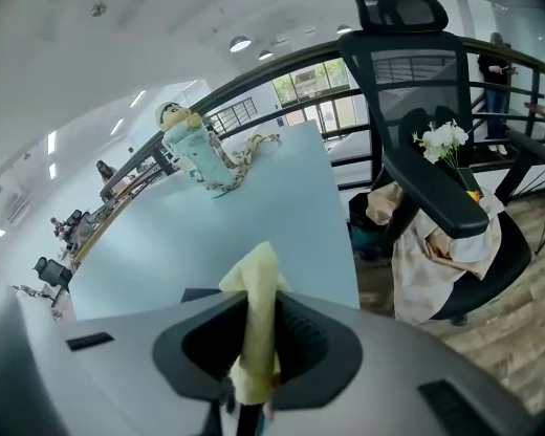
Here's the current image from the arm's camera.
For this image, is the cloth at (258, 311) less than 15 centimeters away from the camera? Yep
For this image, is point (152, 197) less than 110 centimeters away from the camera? Yep
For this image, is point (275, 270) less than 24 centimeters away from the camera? Yep
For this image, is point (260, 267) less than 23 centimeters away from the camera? Yep
